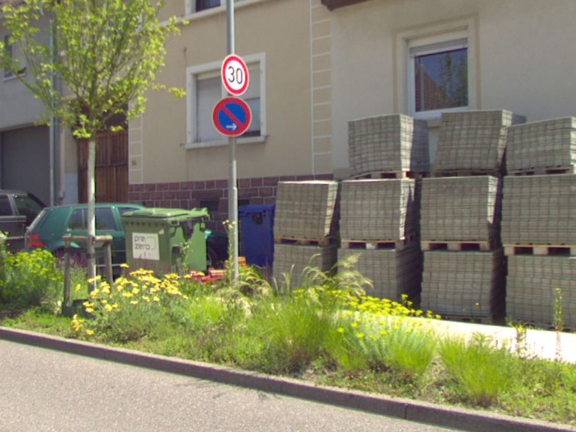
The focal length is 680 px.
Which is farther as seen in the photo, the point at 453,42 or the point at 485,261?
the point at 453,42

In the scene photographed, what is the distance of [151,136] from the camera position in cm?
1569

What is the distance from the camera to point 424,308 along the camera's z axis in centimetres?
938

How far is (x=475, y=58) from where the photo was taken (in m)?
11.6

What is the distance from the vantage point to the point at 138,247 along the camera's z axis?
10.9 meters

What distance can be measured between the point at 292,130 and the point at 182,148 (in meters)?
2.96

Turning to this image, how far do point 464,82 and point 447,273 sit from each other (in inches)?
182

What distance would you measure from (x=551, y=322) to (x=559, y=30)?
4903 millimetres

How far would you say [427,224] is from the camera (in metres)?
10.2

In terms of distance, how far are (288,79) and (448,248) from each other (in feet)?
18.3

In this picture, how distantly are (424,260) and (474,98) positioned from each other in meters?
3.01

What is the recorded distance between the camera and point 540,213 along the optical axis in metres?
8.13

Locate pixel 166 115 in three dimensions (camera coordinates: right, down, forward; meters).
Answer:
(-2.77, -2.23, 15.33)

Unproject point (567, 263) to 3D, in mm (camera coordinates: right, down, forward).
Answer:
(3010, 490, 7980)

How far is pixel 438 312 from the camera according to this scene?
865 cm

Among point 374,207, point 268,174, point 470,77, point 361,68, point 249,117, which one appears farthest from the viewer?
point 268,174

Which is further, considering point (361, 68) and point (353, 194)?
point (361, 68)

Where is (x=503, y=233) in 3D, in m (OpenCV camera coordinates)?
(2.42, 0.19, 8.21)

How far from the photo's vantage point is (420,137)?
33.9 feet

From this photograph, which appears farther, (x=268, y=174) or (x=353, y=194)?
(x=268, y=174)

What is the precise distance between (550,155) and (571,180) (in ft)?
2.77

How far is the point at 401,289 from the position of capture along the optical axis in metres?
9.08

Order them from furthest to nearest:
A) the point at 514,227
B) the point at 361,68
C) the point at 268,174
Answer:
1. the point at 268,174
2. the point at 361,68
3. the point at 514,227
